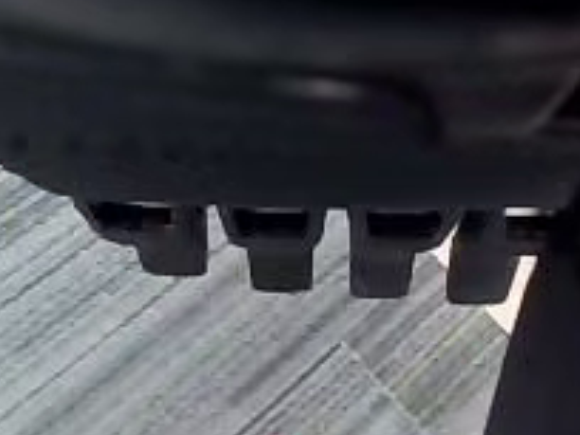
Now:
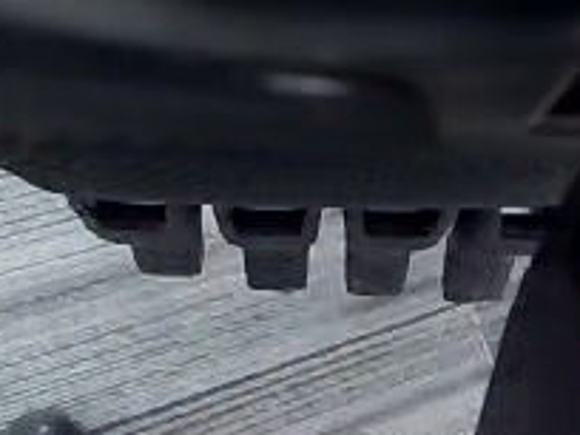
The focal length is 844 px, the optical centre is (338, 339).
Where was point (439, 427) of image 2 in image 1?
out of view
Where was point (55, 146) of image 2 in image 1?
on the gripper
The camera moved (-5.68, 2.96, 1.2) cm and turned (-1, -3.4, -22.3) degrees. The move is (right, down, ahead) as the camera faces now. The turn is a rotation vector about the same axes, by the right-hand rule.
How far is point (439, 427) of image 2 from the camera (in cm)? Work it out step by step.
Same point in image 1: out of view, so can't triangulate
Depth by eye ≈ 62.7 cm
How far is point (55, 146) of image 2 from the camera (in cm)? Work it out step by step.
Same point in image 1: it moves with the camera, so can't triangulate
Depth by eye ≈ 6.7 cm
